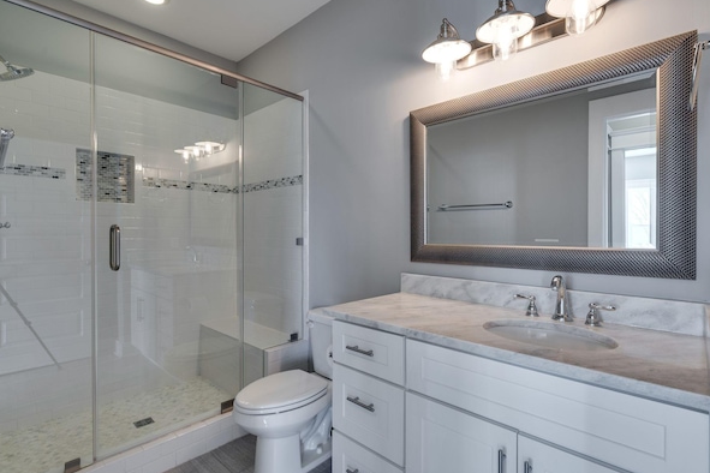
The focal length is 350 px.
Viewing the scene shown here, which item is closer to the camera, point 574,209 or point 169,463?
point 574,209

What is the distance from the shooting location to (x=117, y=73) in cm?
219

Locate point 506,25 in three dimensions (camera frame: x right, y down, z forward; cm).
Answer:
(61, -85, 141)

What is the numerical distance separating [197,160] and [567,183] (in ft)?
8.00

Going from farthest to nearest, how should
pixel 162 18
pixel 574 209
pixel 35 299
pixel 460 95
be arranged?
1. pixel 162 18
2. pixel 35 299
3. pixel 460 95
4. pixel 574 209

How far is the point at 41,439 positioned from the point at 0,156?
155 centimetres

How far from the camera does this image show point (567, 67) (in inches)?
53.1

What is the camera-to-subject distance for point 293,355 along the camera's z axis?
7.96 ft

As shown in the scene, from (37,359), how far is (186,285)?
90 cm

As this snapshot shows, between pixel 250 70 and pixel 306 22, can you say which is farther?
pixel 250 70

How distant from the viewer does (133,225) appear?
2.40m

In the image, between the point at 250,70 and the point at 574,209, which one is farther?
the point at 250,70

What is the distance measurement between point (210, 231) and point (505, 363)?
2331 millimetres

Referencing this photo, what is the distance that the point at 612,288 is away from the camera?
125cm

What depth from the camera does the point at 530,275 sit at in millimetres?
1451

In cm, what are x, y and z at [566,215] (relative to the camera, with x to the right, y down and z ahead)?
(84, -8, 137)

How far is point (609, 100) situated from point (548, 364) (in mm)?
1030

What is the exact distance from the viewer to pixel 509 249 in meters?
1.51

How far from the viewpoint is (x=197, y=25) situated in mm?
2630

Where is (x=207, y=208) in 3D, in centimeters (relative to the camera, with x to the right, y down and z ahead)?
(-111, -21, 269)

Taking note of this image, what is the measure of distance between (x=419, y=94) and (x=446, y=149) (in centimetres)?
34

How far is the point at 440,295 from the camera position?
1.71m

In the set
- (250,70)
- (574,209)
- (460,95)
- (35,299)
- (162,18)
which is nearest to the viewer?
(574,209)
